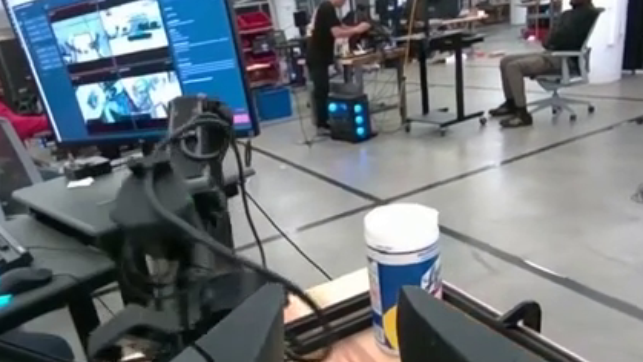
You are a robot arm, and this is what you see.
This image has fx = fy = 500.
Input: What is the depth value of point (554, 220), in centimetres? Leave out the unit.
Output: 317.6
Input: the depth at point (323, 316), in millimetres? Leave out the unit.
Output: 821
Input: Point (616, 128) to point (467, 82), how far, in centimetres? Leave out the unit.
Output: 197.9
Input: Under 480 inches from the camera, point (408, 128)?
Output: yes
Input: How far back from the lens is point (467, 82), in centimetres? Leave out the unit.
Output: 642.0
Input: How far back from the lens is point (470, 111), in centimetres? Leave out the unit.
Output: 571.9
